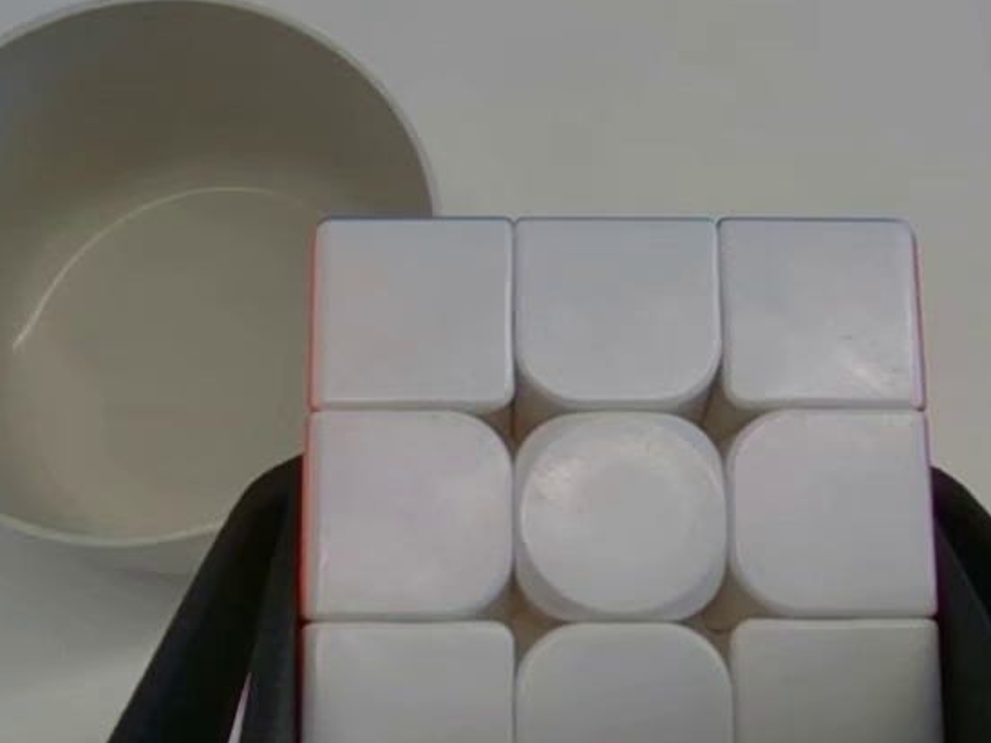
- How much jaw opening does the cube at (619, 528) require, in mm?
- 20 mm
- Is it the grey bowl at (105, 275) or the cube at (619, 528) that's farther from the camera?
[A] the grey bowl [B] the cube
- [A]
